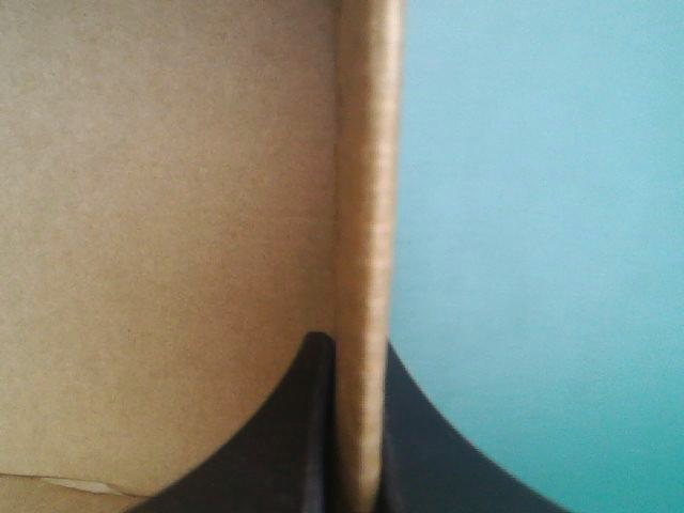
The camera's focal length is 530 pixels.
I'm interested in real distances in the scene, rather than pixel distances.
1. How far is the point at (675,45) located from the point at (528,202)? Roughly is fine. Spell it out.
ninety-two millimetres
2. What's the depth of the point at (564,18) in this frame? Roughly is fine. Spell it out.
two hundred seventeen millimetres
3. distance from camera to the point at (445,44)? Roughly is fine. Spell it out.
two hundred twelve millimetres
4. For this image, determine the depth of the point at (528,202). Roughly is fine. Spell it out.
two hundred nineteen millimetres
